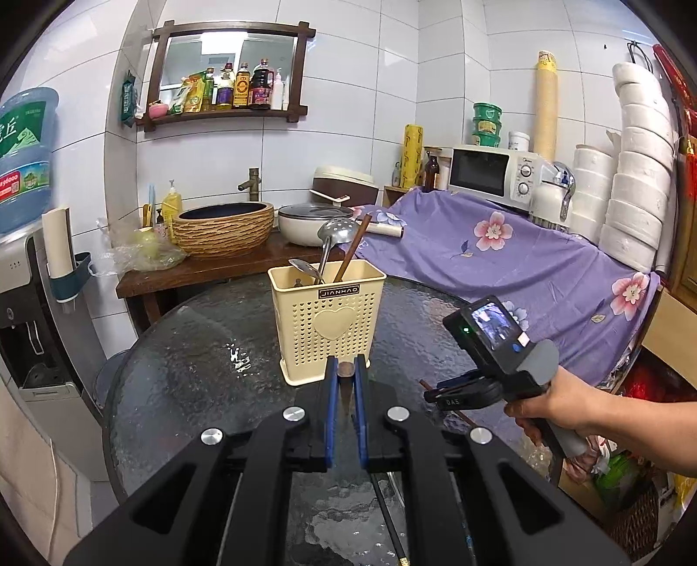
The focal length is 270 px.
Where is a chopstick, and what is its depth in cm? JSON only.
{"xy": [366, 219], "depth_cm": 30.4}
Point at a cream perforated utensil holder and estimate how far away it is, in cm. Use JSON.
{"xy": [330, 319], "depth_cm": 33.8}
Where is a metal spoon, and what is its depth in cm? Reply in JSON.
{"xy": [299, 264], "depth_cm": 32.7}
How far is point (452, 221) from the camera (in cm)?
105.3
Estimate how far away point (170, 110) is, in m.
0.701
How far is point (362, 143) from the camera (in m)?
1.276
